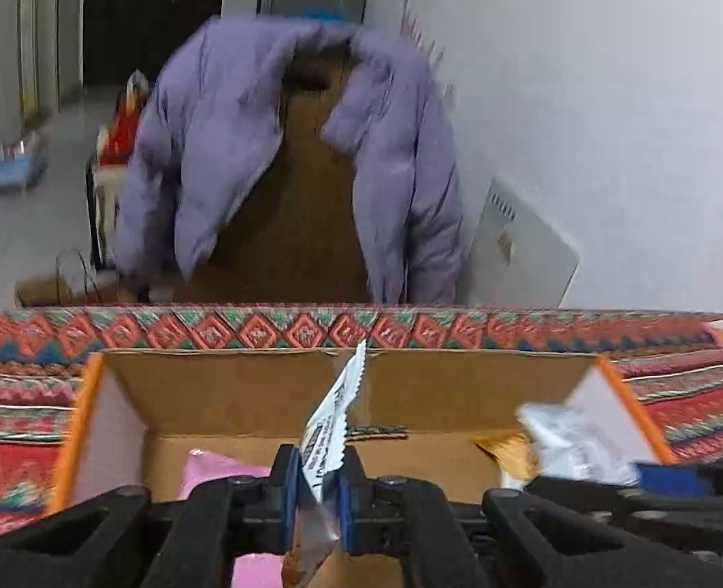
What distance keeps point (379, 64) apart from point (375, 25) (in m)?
1.69

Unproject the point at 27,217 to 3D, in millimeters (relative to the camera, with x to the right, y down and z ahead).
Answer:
(-1472, -372, 1901)

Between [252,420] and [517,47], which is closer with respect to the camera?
[252,420]

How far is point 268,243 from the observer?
3.386 ft

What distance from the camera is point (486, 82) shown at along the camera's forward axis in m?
1.39

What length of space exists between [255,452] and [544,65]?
3.911 ft

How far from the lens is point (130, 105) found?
119.3cm

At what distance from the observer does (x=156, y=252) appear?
1.07 metres

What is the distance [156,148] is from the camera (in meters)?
0.93

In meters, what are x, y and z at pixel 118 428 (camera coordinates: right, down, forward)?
(-0.132, 0.072, 0.248)

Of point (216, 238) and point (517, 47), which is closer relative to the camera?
point (216, 238)

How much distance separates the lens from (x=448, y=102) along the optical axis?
5.320ft

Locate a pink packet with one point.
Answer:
(214, 467)

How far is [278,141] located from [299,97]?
0.10m

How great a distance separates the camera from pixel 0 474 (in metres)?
0.23

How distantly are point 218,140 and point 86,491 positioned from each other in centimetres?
79.5

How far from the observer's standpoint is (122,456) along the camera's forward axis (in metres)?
0.24

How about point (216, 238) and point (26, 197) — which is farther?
point (26, 197)
